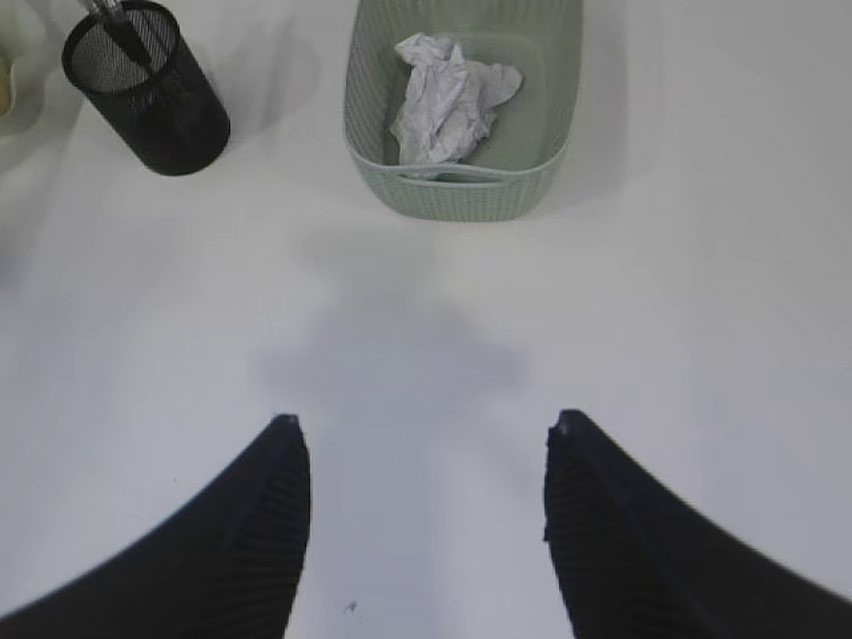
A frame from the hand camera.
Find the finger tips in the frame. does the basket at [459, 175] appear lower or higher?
higher
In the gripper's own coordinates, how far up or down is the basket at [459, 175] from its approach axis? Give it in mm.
36 millimetres down
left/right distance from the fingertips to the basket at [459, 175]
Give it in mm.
31 millimetres to the right
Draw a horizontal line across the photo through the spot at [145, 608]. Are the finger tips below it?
no
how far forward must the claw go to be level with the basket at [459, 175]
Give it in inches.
13.2 inches
